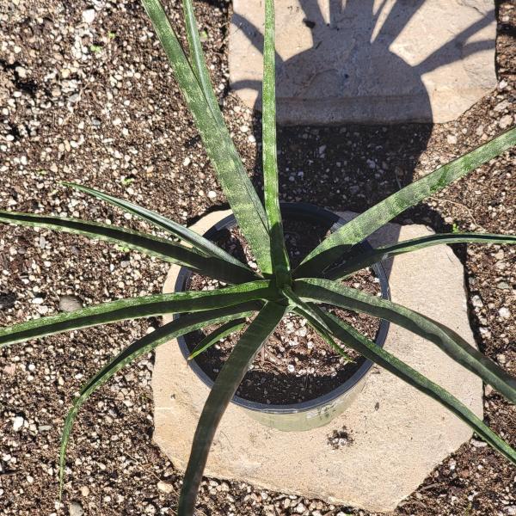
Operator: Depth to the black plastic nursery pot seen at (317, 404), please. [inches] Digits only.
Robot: 45.5
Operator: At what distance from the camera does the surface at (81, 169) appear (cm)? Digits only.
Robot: 144.2
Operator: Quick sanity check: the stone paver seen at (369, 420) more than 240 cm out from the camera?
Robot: No
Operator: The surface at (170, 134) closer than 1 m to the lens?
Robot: No
